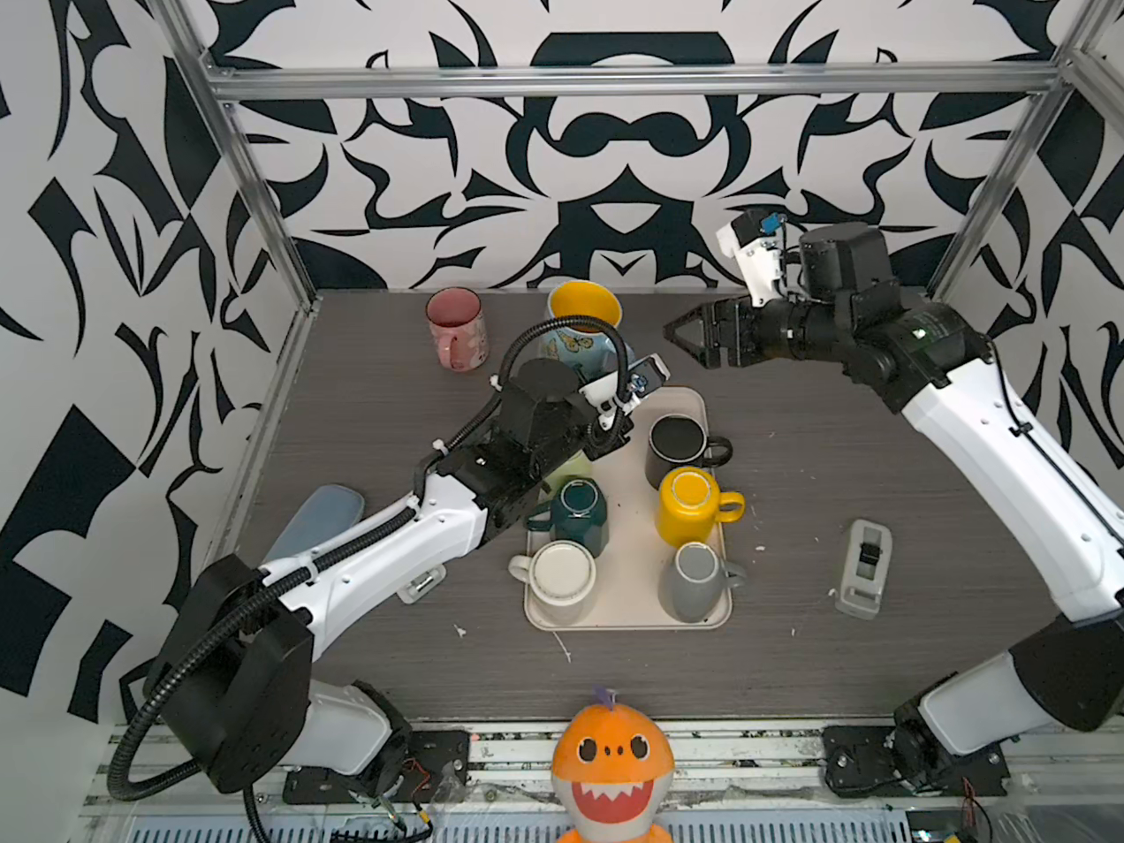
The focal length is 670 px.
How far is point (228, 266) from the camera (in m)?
1.048
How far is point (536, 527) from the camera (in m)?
0.912
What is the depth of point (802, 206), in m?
1.152
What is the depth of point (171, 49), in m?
0.899
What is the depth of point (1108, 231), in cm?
87.5
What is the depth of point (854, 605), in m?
0.853
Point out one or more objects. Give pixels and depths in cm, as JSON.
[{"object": "grey mug", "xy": [691, 583], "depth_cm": 79.1}, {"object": "yellow mug", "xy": [693, 506], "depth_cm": 85.9}, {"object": "aluminium frame rail", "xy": [220, 82], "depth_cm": 94.3}, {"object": "white cream mug", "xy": [559, 575], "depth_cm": 81.9}, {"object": "black mug", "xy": [677, 442], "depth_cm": 92.4}, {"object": "dark green mug", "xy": [578, 511], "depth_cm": 83.6}]
